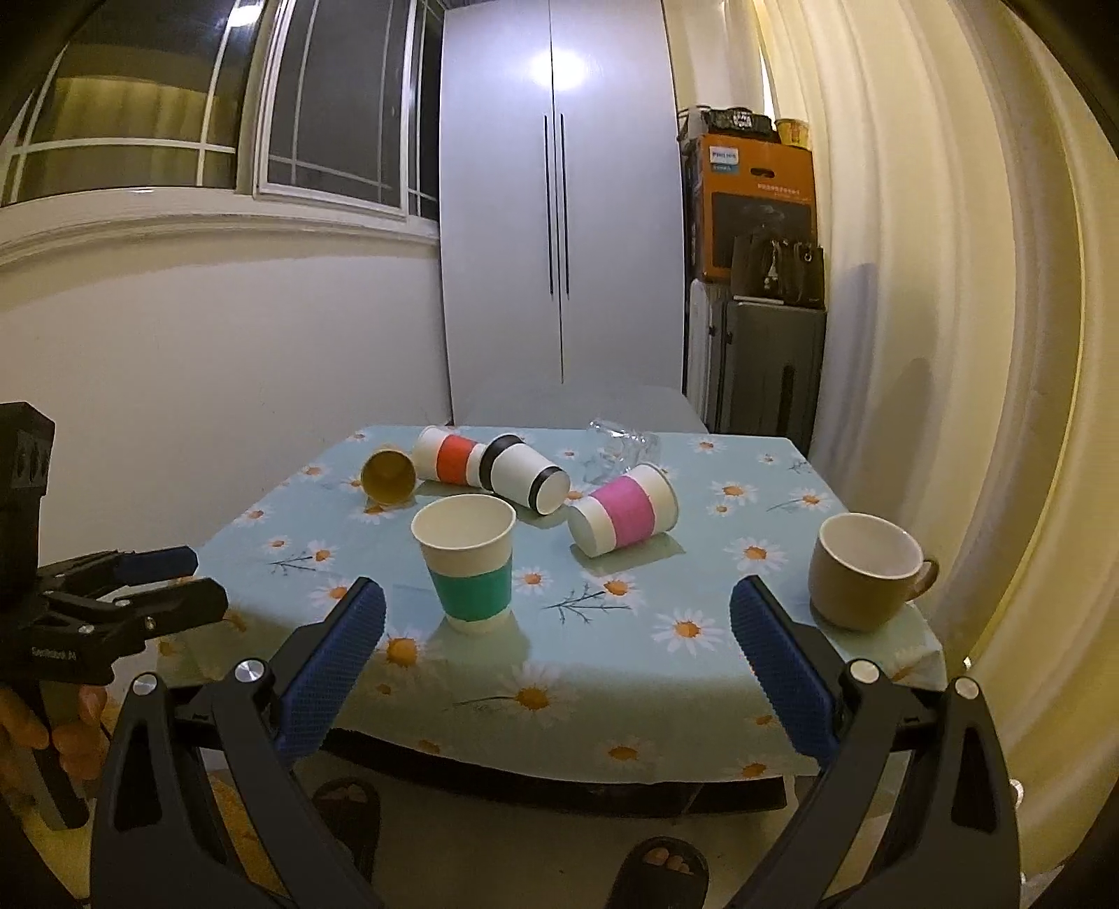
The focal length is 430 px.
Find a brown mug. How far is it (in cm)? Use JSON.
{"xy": [880, 556], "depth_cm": 28.9}
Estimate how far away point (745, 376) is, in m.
1.18
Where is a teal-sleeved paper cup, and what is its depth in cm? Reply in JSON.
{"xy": [480, 585], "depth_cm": 29.1}
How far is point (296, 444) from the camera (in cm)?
97.0
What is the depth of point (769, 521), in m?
0.44
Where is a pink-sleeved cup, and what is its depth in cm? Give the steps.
Position in the image: (635, 506)
Edge pixels: (609, 482), (635, 542)
Span in the image = √((635 − 609)² + (542 − 482)²) = 65 px
True span ≈ 6.2 cm
Depth = focal length × true span / span in the image = 430 × 6.2 / 65 = 41.0 cm
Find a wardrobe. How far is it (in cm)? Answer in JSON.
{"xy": [561, 212], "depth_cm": 150.9}
